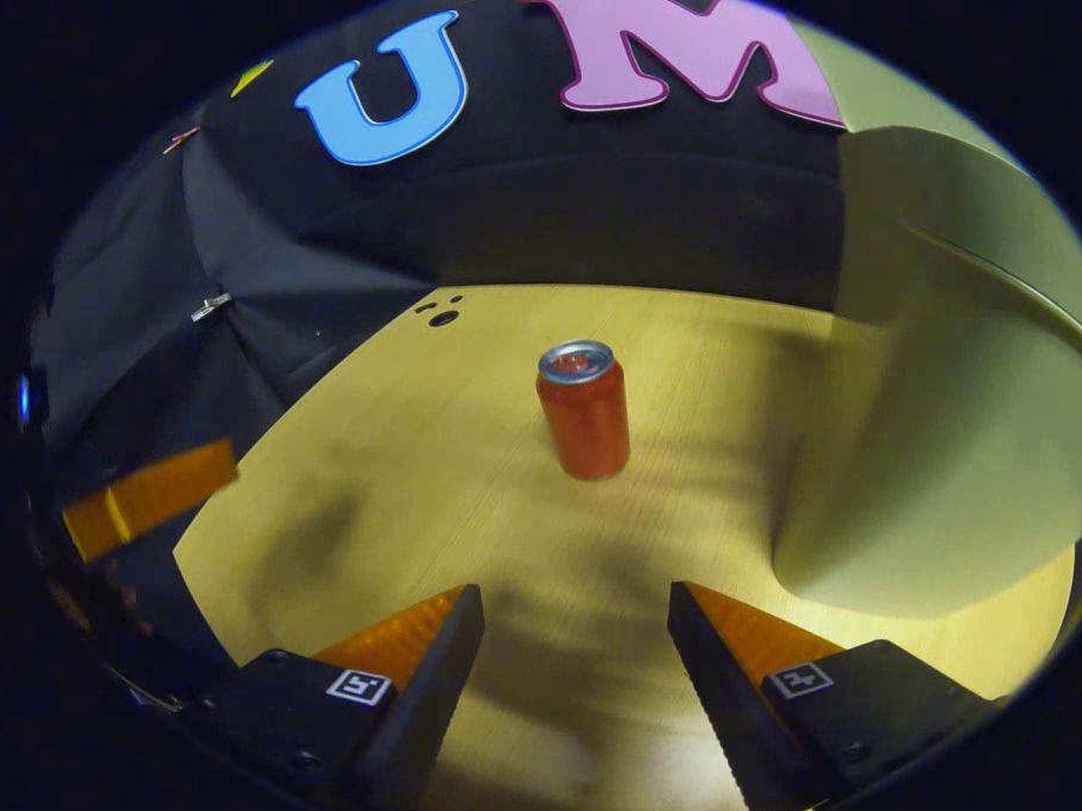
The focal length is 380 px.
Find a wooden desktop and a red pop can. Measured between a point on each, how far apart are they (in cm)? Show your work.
Wooden desktop: at (382, 471), depth ≈ 37.3 cm
Red pop can: at (584, 410), depth ≈ 25.9 cm
Difference across the image ≈ 22.2 cm
Depth difference = 37.3 - 25.9 = 11.4 cm
Straight-line distance = sqrt(difference across the image^2 + depth difference^2) = sqrt(22.2^2 + 11.4^2) = 25.0 cm
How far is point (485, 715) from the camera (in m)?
0.18
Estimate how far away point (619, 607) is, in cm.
23.1
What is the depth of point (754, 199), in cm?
31.0
